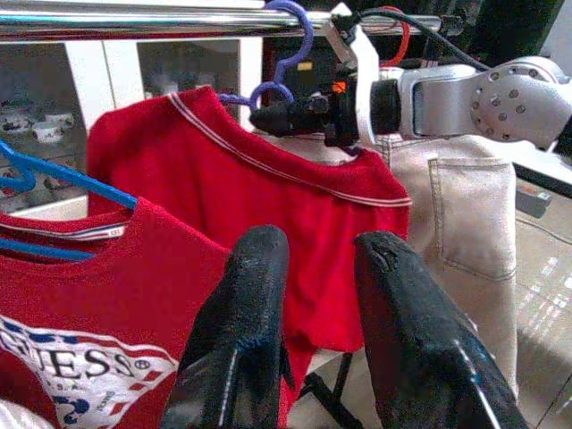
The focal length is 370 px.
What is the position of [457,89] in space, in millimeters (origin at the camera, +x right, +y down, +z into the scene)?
(127, -93, 273)

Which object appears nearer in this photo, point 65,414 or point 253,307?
point 253,307

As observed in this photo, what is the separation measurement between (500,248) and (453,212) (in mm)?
65

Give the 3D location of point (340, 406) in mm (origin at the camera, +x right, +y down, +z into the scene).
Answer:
(126, 473, 892)

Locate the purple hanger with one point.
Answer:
(308,37)

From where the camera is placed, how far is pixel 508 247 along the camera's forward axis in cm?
41.3

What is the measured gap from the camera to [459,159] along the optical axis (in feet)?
1.371

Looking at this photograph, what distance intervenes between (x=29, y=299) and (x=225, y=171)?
0.637 feet

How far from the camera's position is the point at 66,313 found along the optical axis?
27.6cm

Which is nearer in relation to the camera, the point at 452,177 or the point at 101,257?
the point at 101,257

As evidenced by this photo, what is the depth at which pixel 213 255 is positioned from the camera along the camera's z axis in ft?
0.746

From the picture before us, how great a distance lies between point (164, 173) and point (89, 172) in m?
0.080

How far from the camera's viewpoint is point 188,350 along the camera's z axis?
65mm

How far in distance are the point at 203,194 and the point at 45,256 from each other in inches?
6.07

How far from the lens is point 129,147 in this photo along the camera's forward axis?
1.218ft

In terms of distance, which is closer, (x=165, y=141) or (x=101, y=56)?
(x=165, y=141)

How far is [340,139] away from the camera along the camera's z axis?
322 mm

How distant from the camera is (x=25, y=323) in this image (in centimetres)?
28.7
